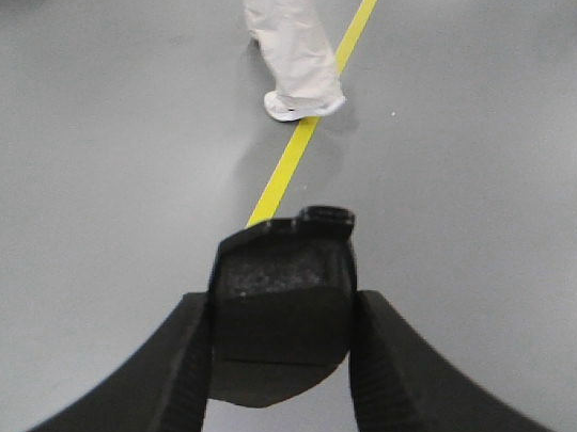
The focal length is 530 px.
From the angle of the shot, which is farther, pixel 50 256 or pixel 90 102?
pixel 90 102

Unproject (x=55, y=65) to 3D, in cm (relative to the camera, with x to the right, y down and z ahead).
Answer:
(-82.5, -53.4, 185.2)

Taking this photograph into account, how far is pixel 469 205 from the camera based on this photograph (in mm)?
1516

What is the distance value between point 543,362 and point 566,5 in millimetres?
1678

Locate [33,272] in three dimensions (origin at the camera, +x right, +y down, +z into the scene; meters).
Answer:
(-0.632, 0.140, 1.316)

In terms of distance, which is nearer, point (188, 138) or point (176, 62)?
point (188, 138)

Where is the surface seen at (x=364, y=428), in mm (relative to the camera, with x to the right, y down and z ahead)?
(16, 45, 113)

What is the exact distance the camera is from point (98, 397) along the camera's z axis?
0.09m

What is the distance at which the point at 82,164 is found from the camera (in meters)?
1.55

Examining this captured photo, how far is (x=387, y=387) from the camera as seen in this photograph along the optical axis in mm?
97

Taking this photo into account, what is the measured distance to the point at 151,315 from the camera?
4.095 feet

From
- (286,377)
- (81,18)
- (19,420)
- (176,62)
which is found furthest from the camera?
(81,18)

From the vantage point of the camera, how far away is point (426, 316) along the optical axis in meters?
1.29

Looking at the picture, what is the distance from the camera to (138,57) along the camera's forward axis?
1.90 metres

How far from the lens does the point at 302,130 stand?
5.503 feet

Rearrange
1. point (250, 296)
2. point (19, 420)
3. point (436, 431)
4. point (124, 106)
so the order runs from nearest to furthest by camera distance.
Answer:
point (436, 431) < point (250, 296) < point (19, 420) < point (124, 106)

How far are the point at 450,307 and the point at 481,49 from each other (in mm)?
1157

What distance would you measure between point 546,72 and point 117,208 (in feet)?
5.14

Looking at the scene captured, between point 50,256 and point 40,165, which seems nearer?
point 50,256

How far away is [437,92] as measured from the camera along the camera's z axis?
1837 millimetres

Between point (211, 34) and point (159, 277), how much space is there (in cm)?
109.6

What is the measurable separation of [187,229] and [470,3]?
5.256 ft

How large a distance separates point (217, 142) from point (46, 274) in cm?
62.1
